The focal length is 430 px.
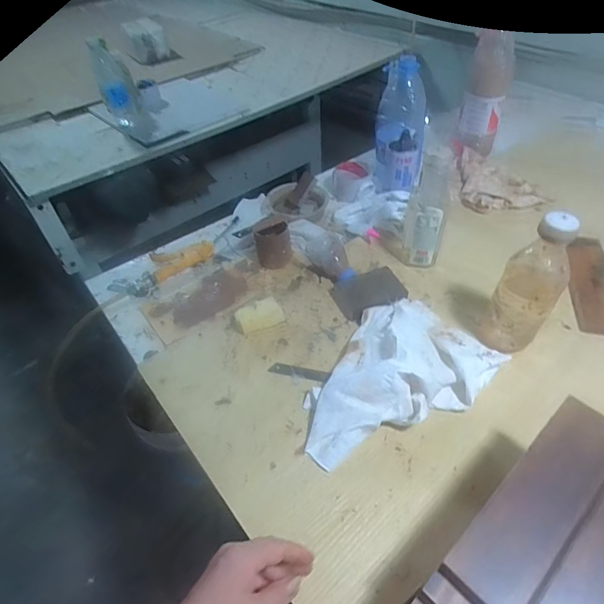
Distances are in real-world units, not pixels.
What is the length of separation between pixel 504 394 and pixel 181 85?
131.0cm

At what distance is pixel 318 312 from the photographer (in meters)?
0.689

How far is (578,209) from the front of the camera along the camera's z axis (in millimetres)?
832

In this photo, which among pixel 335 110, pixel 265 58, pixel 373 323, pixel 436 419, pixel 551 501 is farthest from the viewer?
pixel 335 110

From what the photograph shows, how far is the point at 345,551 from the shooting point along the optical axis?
0.449 metres

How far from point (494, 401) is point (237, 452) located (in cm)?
33.8

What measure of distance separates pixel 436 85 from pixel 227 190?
892 mm

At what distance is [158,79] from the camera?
4.331 feet

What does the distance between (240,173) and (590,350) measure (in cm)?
148.9

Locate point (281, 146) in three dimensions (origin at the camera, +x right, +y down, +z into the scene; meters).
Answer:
(-0.092, -0.701, 1.925)

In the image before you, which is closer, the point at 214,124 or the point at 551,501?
the point at 551,501

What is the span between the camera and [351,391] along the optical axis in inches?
20.70

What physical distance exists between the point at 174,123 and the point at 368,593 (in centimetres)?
117.9

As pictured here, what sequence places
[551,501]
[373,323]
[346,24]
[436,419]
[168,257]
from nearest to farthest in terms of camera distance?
[551,501] < [436,419] < [373,323] < [168,257] < [346,24]

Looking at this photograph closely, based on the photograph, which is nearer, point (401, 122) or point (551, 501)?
point (551, 501)

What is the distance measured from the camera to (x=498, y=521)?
352 millimetres

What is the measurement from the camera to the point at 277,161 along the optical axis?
76.80 inches

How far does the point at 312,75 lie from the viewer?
1450 millimetres

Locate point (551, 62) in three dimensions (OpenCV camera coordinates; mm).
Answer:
(649, -624, 1111)

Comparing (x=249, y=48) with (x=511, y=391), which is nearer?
(x=511, y=391)

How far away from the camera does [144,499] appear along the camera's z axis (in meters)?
1.450

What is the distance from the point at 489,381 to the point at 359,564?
0.940 feet

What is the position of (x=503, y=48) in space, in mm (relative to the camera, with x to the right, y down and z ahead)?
(411, -517, 870)
